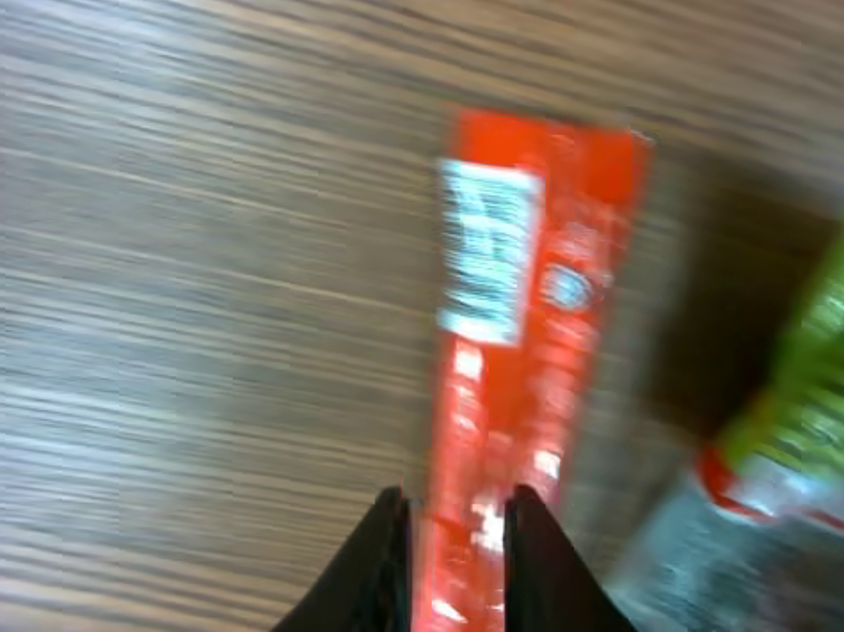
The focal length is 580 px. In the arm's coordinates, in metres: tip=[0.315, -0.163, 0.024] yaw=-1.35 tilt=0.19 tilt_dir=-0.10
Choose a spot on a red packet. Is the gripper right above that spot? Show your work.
Red packet: pixel (525, 331)
Spot straight below the gripper: (450, 452)
Error right in the picture: about 0.014 m
Error up in the picture: about 0.026 m
Picture right, in the arm's axes = (cos(yaw), sin(yaw)) = (cos(-1.35), sin(-1.35)) = (0.219, -0.976)
Picture up, in the arm's axes = (-sin(yaw), cos(yaw)) = (0.976, 0.219)
Move = error right * picture right + error up * picture up = 0.014 * (0.219, -0.976) + 0.026 * (0.976, 0.219) = (0.028, -0.008) m
New position = tip + move = (0.315, -0.163) + (0.028, -0.008) = (0.343, -0.171) m
Length of the move = sqrt(0.028^2 + (-0.008)^2) = 0.029 m
Lined up (within 0.02 m)? 0.029 >= 0.02, so no
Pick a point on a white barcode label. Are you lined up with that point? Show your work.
White barcode label: pixel (487, 251)
Spot straight below the gripper: (450, 452)
Error right in the picture: about 0.007 m
Error up in the picture: about 0.040 m
Picture right, in the arm's axes = (cos(yaw), sin(yaw)) = (cos(-1.35), sin(-1.35)) = (0.219, -0.976)
Picture up, in the arm's axes = (-sin(yaw), cos(yaw)) = (0.976, 0.219)
Move = error right * picture right + error up * picture up = 0.007 * (0.219, -0.976) + 0.040 * (0.976, 0.219) = (0.041, 0.002) m
New position = tip + move = (0.315, -0.163) + (0.041, 0.002) = (0.356, -0.161) m
Length of the move = sqrt(0.041^2 + 0.002^2) = 0.041 m
Lined up (within 0.02 m)? 0.041 >= 0.02, so no
